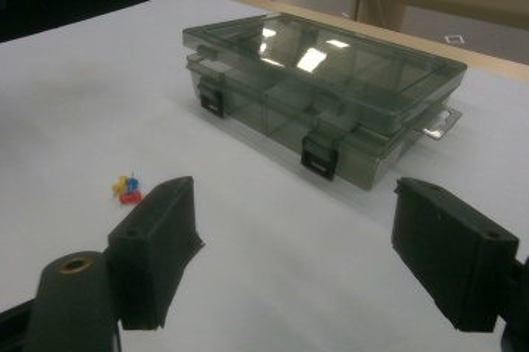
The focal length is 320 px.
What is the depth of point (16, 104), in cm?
31.4
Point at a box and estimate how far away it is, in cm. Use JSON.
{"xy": [326, 91], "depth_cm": 21.1}
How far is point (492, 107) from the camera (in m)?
0.296
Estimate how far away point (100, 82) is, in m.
0.342
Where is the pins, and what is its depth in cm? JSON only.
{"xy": [125, 188], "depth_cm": 22.5}
